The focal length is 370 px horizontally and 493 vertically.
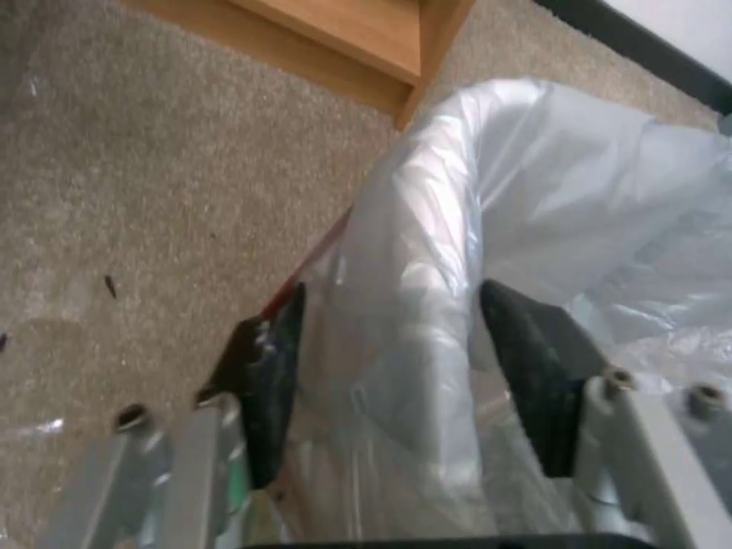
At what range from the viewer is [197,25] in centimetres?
39.1

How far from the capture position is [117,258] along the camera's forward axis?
32.3cm

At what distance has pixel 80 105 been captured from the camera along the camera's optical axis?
343 mm

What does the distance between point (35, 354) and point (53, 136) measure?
0.489 ft

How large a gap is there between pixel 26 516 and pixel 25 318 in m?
0.111

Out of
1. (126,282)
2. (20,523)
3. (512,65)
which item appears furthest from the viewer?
(512,65)

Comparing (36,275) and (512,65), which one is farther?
(512,65)

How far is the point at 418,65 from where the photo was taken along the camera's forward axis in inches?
16.57

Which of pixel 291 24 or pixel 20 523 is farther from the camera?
pixel 291 24

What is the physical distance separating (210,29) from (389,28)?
0.644 ft

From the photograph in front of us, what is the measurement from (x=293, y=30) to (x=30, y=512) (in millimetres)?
387

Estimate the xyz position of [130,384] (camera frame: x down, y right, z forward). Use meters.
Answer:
(0.065, -0.194, 0.303)

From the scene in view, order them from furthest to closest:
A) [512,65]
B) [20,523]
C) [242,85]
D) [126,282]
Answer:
[512,65], [242,85], [126,282], [20,523]

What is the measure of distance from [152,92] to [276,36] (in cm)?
13.4

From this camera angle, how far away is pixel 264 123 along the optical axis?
40.8cm

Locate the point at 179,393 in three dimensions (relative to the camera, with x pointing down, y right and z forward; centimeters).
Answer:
(7.3, -15.9, 31.4)

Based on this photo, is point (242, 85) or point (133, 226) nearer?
point (133, 226)

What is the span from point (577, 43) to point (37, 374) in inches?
33.88

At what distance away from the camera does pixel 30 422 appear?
10.81 inches

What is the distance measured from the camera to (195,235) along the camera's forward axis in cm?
35.2

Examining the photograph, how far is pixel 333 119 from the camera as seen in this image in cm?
44.2

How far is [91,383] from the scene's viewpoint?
294 mm

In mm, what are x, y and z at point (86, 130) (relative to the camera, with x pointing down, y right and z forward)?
(-105, -261, 340)
